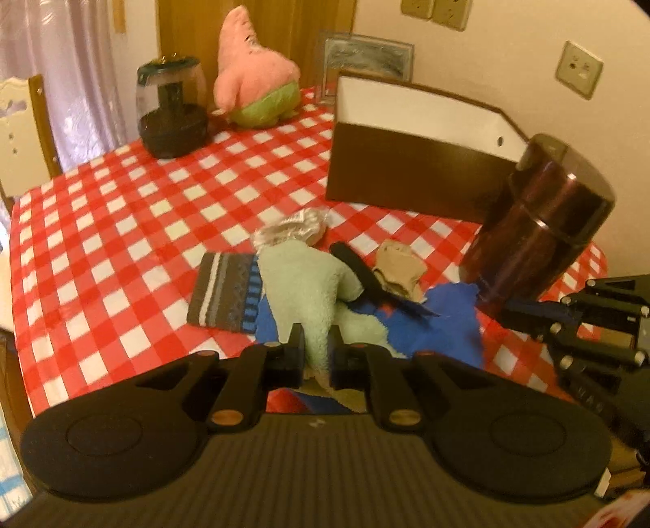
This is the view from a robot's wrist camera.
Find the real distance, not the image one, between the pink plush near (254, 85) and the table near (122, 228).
About 30.7 centimetres
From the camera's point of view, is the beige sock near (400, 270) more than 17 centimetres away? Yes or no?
Yes
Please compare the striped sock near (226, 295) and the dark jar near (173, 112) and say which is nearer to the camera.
The striped sock
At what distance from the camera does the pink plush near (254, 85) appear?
About 44.0 centimetres
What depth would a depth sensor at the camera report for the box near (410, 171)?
About 35.4 centimetres
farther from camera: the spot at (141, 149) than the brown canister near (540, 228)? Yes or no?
Yes
